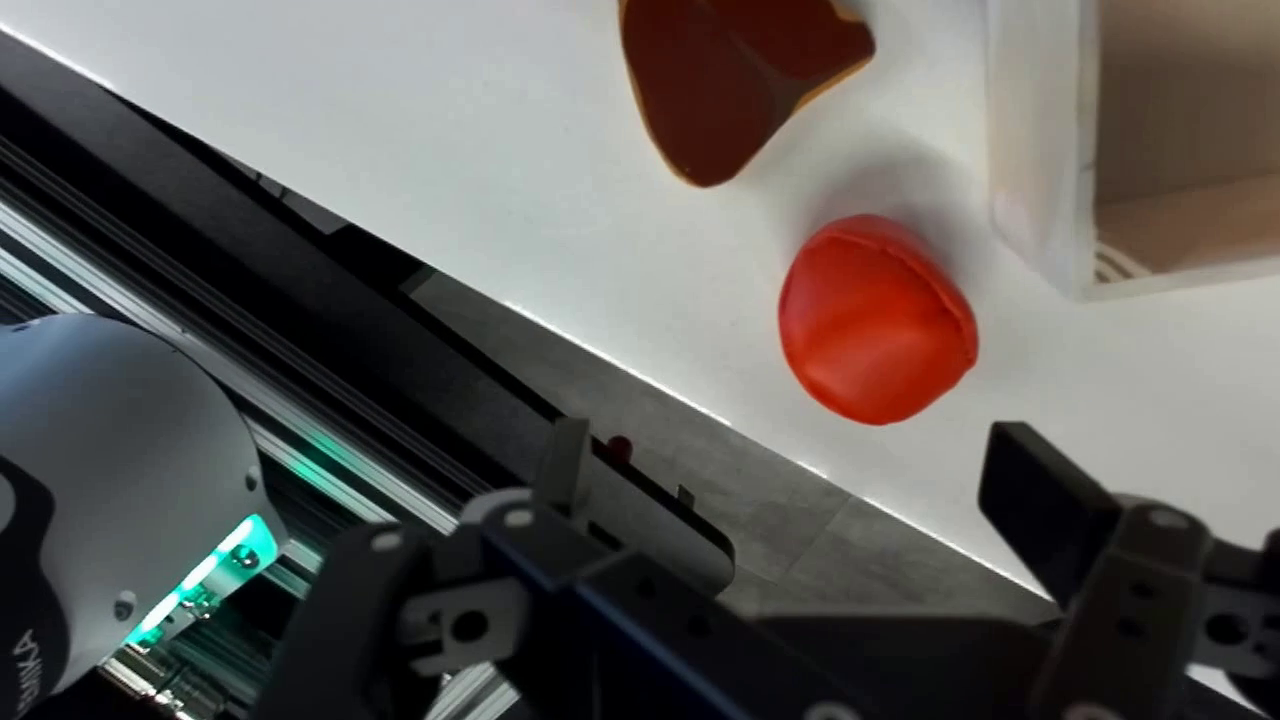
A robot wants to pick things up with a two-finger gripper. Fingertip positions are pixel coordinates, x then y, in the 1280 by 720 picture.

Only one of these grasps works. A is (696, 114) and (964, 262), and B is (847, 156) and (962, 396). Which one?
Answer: B

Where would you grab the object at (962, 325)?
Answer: [[745, 337], [998, 301]]

